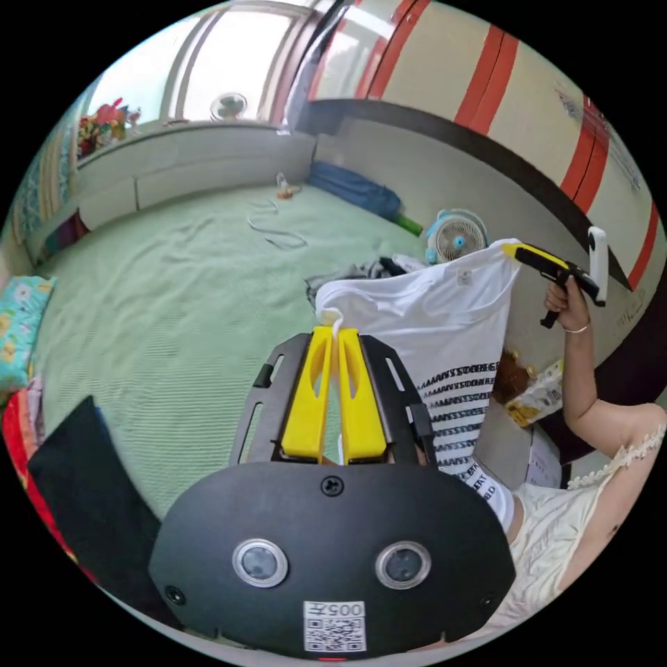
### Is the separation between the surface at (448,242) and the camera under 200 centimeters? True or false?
True.

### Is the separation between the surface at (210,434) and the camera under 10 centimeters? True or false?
False.

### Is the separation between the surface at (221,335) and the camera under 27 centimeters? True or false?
False.

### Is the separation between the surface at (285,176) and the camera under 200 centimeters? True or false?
True.

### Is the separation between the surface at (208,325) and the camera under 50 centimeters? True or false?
True.

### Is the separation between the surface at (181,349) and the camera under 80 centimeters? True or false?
True.

